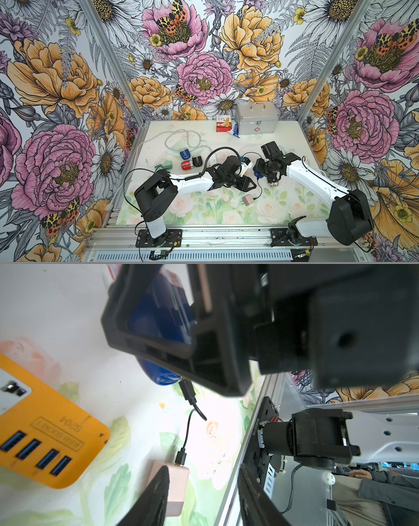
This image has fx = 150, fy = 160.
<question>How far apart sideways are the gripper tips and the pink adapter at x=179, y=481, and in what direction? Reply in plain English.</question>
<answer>Maybe 1.2 in left.</answer>
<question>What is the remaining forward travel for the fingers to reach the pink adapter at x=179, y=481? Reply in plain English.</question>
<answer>About 1.6 in, forward only.</answer>
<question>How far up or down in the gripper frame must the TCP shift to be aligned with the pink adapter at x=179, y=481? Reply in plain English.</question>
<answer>Move 2.8 in down.</answer>
